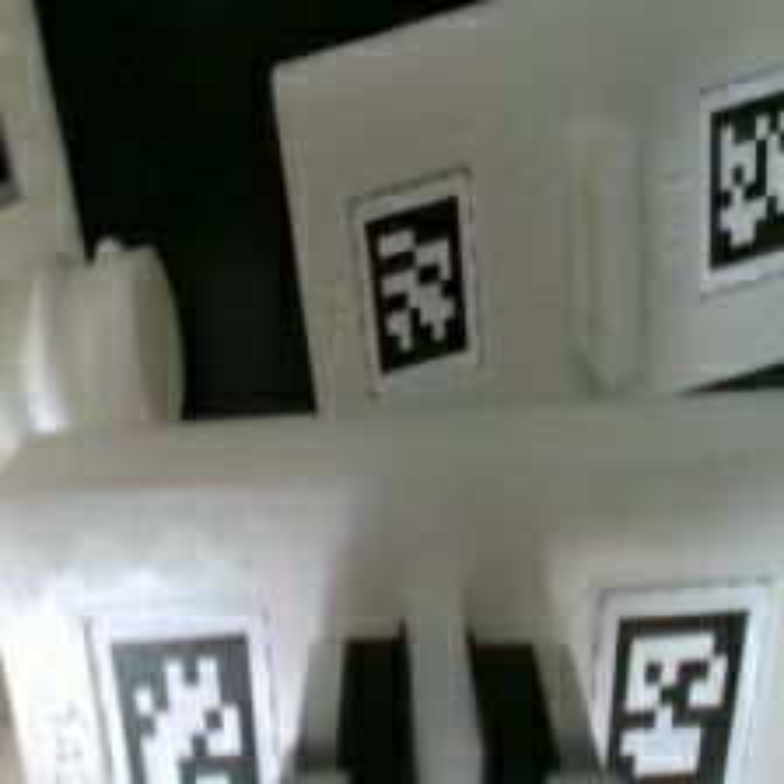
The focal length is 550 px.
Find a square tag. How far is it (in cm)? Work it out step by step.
Location: (414, 246)
Opposite edges: (363, 289), (478, 278)
Size in pixels = sqrt((478 - 363)^2 + (289 - 278)^2) = 116 px
Physical size: about 2.5 cm
Depth = focal length * physical size / size in pixels = 550 * 2.5 / 116 = 11.9 cm
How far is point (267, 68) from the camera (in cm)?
12.2
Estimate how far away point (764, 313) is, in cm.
12.5
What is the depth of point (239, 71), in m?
0.122
